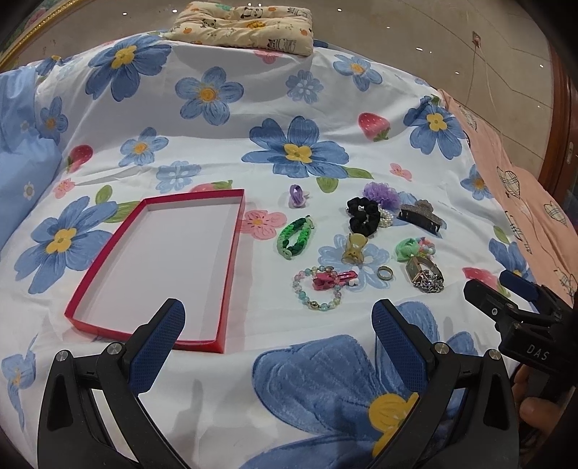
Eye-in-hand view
Query: Now find how far the surface at x=228, y=69 is from the surface at x=423, y=130. A rough figure will do.
Result: The distance is about 643 millimeters.
Query: Now find how far the surface at x=231, y=395 is from the surface at x=229, y=354. A rough figure will do.
Result: The distance is about 36 millimeters.
Query: Now find how far the surface at x=246, y=402 is from the surface at x=148, y=261. A rough figure will do.
Result: The distance is about 238 millimeters.
Query: What's the depth to the surface at x=246, y=402? A rough figure will do.
Result: 138 millimeters or so.
Query: Find the distance between the surface at x=229, y=354 and the camera. A rough figure will do.
Result: Its depth is about 160 millimeters.
Query: How do the surface at x=148, y=261 and the surface at x=423, y=130 compare, which is closer to the camera?
Result: Closer: the surface at x=148, y=261
Query: Is the surface at x=228, y=69 set back farther from the camera than the surface at x=411, y=248? (Y/N)
Result: Y
